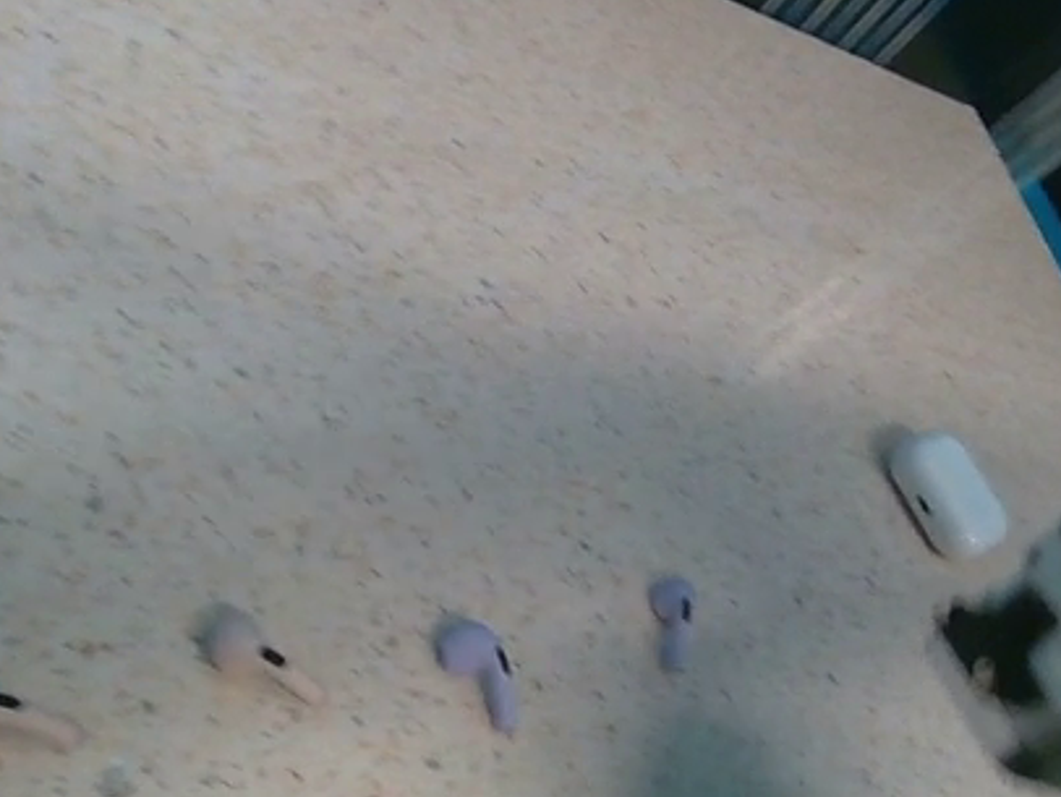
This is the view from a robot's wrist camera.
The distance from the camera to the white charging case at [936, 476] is 0.44 m.
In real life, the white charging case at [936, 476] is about 0.06 m long.
